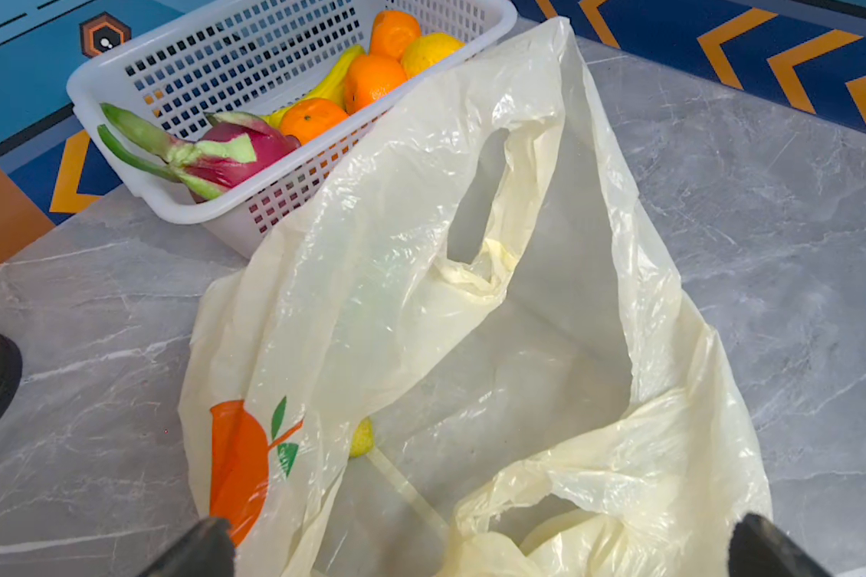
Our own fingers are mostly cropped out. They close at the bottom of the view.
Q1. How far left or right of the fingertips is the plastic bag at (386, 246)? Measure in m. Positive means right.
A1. -0.042

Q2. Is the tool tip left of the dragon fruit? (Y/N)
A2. N

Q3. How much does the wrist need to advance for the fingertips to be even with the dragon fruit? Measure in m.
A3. 0.309

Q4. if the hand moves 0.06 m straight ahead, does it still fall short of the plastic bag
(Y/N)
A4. Y

